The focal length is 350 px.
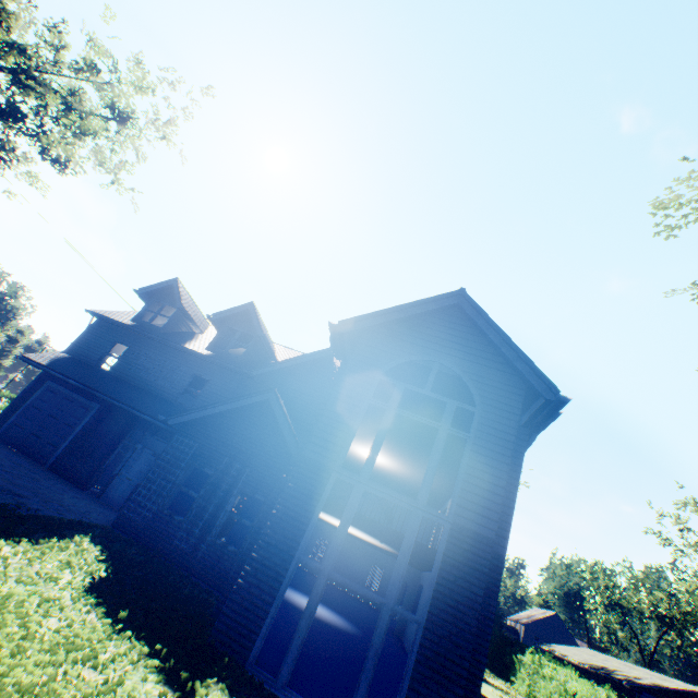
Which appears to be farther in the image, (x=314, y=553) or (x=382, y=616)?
(x=314, y=553)

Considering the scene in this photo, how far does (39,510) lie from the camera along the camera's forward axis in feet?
28.1

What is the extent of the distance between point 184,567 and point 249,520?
6.58 ft

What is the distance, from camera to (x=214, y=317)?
695 inches

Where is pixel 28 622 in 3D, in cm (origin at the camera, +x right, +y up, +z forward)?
(-465, -397, 507)

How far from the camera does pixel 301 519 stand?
697 cm

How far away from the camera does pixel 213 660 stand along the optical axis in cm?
566

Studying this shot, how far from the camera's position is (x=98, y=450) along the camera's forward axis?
47.9ft

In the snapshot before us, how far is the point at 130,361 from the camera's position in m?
17.0

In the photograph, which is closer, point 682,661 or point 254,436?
point 254,436

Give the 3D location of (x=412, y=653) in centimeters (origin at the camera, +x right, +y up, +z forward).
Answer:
(105, -502, 574)

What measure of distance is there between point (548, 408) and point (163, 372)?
15.8m

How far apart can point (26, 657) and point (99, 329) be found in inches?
676

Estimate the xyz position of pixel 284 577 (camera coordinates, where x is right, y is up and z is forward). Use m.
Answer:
(-1.20, -4.23, 6.46)

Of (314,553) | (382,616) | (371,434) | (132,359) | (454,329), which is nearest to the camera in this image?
(382,616)

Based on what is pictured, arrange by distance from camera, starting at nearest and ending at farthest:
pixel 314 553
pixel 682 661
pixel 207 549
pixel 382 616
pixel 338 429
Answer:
1. pixel 382 616
2. pixel 338 429
3. pixel 207 549
4. pixel 314 553
5. pixel 682 661

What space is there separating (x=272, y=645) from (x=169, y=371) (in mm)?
12432

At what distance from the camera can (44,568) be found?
6309mm

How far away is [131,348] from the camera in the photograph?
1741cm

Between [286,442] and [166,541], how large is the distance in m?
4.38

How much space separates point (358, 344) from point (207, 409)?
20.3 feet

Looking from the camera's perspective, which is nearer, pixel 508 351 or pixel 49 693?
pixel 49 693

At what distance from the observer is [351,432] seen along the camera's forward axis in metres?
7.85
